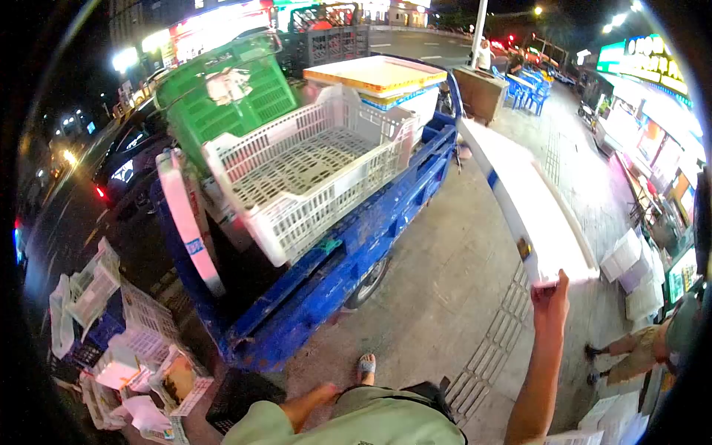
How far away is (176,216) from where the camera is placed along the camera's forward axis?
575mm

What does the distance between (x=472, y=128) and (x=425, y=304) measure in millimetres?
1358

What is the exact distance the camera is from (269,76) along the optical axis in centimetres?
62.2

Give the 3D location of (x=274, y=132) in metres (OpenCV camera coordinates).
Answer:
(-0.299, -0.302, 0.673)

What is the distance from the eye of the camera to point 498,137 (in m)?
0.734

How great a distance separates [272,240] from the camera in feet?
1.535

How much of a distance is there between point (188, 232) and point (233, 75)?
555mm

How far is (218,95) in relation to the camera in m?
0.525

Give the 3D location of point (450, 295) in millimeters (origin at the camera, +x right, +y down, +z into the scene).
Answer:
(690, 576, 1672)

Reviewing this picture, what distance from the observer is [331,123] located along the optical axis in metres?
0.844

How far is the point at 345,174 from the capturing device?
52.4 centimetres

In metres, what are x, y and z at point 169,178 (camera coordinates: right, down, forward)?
(-0.630, -0.147, 0.527)

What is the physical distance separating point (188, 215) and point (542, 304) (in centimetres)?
102.8

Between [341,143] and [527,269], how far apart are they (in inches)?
28.25

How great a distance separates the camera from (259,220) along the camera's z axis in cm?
39.8

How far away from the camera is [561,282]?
0.333 meters
